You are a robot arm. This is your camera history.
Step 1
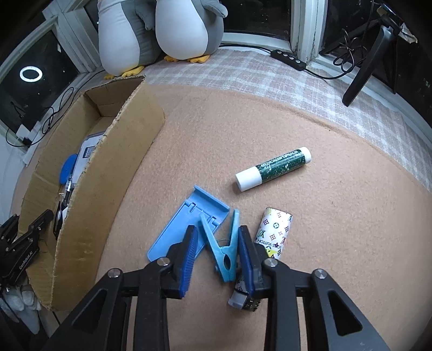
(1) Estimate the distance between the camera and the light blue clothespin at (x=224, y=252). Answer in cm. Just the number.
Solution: 11.1
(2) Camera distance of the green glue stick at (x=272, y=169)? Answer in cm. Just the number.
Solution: 12.9
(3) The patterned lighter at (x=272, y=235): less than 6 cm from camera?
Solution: No
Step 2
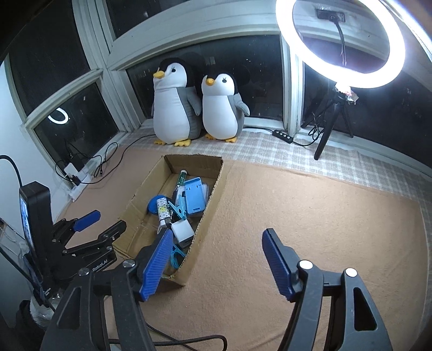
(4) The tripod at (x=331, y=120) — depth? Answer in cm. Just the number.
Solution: 31.5
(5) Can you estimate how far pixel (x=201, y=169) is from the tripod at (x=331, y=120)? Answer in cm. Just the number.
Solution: 35.0
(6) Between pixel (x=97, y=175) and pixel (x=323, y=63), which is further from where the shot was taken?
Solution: pixel (x=97, y=175)
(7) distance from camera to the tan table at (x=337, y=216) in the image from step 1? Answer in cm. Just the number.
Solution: 11.9
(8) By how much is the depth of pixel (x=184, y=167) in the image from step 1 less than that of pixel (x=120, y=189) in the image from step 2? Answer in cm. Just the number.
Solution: 29.9
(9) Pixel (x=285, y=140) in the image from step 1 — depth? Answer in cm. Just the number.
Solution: 15.3
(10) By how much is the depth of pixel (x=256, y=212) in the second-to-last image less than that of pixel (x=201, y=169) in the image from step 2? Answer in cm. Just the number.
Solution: 26.8
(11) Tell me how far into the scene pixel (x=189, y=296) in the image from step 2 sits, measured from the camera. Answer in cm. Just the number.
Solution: 24.0
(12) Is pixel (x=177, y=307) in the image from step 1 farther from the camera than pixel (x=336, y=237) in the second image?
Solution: No
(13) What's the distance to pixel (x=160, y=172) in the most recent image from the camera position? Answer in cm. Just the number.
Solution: 40.3
